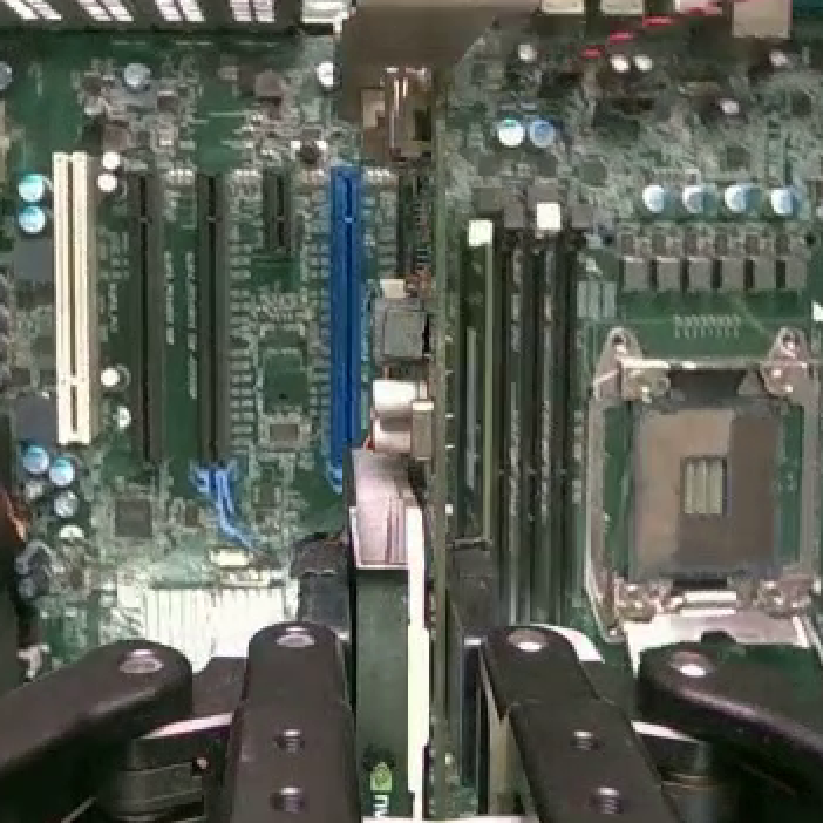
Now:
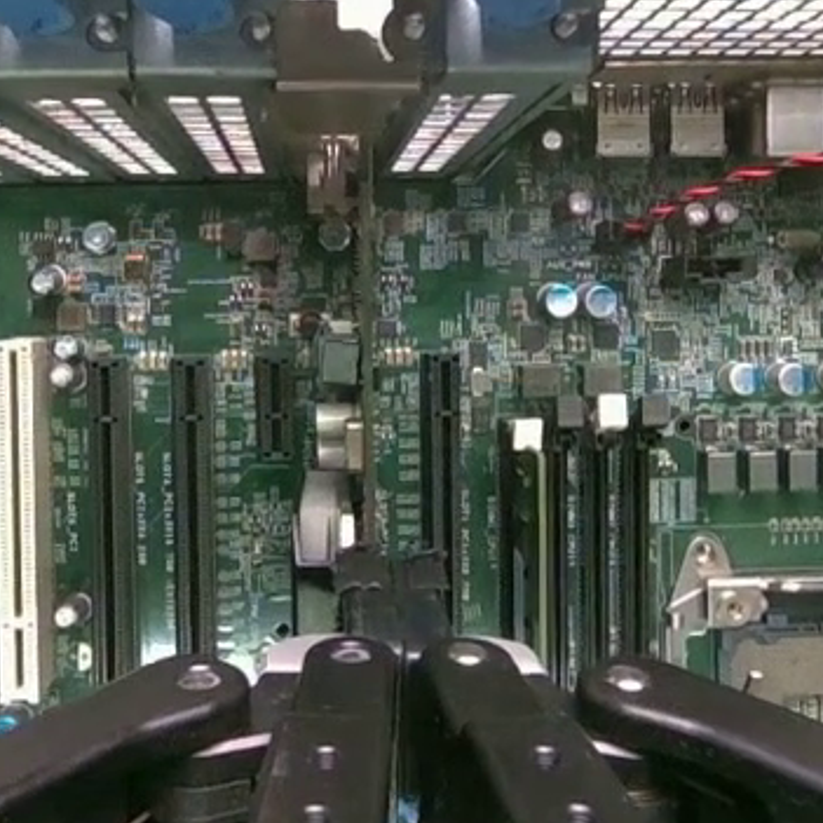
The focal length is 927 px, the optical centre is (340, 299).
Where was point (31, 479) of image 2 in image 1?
[83, 268]
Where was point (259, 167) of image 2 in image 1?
[271, 17]
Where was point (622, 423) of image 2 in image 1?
[555, 226]
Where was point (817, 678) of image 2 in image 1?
[706, 442]
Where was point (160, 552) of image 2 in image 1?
[184, 334]
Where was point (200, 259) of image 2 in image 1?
[219, 95]
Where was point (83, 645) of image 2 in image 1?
[122, 408]
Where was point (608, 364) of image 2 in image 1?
[547, 187]
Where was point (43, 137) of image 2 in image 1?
out of view
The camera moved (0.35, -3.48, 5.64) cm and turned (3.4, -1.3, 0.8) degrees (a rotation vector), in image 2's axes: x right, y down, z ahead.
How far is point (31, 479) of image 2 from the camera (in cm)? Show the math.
Same point in image 1: (83, 268)
Lens distortion: small
Corrected for the turn = (83, 268) rotated by (-3.4, 1.3, -0.8) degrees = (106, 326)
Disparity in y = 326 − 479 = -153 px
Pixels from centre = 326 − 299 = 27 px
Depth = (focal length × move down − pixels from centre × move ahead) ÷ disparity = (927 × (-3.48) − 27 × 5.64) ÷ (-153) = (-3225.96 − 152.28) ÷ (-153) = -3378.24 ÷ (-153) = 22.1 cm
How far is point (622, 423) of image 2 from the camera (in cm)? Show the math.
Same point in image 1: (555, 226)
Lens distortion: small
Corrected for the turn = (555, 226) rotated by (-3.4, 1.3, -0.8) degrees = (576, 278)
Disparity in y = 278 − 423 = -145 px
Pixels from centre = 278 − 299 = -21 px
Depth = (focal length × move down − pixels from centre × move ahead) ÷ disparity = (927 × (-3.48) − (-21) × 5.64) ÷ (-145) = (-3225.96 − (-118.44)) ÷ (-145) = -3107.52 ÷ (-145) = 21.4 cm
